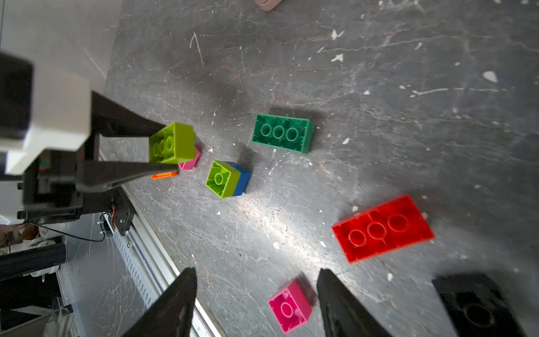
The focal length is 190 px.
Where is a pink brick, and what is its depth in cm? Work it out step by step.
Pixel: (289, 304)
Edge pixels: (275, 316), (305, 298)
Span in pixels = sqrt((305 - 275)^2 + (316 - 298)^2) = 35 px
Actual span ≈ 3.8 cm
Depth = focal length * actual span / span in pixels = 190 * 3.8 / 35 = 20.6 cm
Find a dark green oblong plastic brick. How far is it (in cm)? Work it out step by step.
Pixel: (287, 132)
Edge pixels: (254, 125), (311, 137)
Span in pixels = sqrt((311 - 254)^2 + (137 - 125)^2) = 58 px
Actual span ≈ 6.8 cm
Depth = focal length * actual span / span in pixels = 190 * 6.8 / 58 = 22.3 cm
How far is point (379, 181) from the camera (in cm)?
17.7
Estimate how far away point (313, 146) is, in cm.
21.0
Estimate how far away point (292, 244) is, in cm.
22.1
